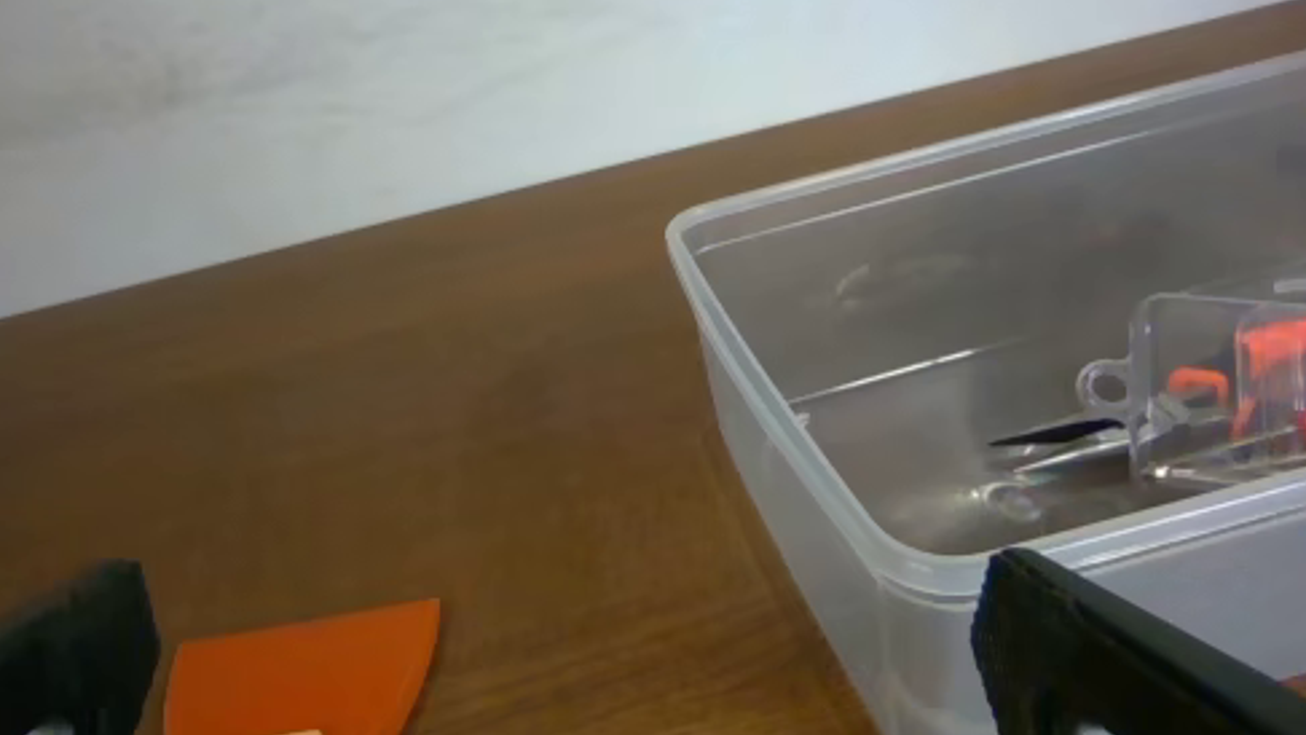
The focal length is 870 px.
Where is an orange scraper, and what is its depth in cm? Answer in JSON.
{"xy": [328, 674], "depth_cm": 29.1}
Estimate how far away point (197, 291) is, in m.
0.585
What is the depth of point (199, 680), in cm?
29.6
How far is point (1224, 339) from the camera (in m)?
0.356
